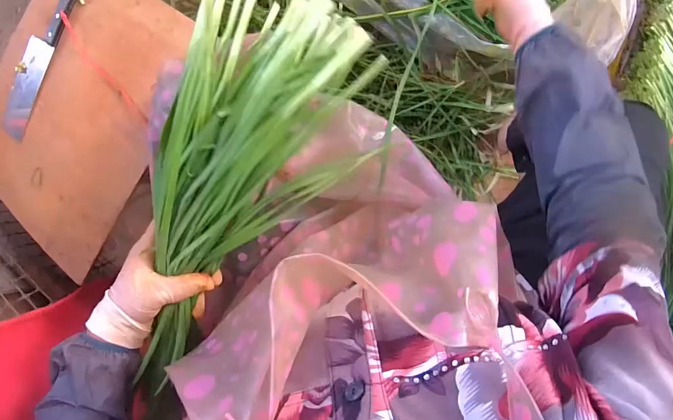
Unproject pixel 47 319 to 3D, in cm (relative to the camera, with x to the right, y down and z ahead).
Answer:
(-40.6, 18.1, 45.6)

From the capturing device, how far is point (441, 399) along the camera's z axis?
0.197 m

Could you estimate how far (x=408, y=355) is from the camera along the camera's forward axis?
226 millimetres

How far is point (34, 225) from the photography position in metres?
0.532

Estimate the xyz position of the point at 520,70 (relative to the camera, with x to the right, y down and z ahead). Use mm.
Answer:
(163, -112, 304)

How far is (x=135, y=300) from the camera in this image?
1.000 feet

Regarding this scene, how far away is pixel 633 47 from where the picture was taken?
2.175 ft

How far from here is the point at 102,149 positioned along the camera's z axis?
0.494 m

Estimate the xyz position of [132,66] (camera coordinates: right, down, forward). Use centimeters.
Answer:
(-27.5, -19.2, 46.8)

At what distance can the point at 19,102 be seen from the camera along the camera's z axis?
1.558 feet

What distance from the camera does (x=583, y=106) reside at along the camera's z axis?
26.0 cm

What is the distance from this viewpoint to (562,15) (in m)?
0.523
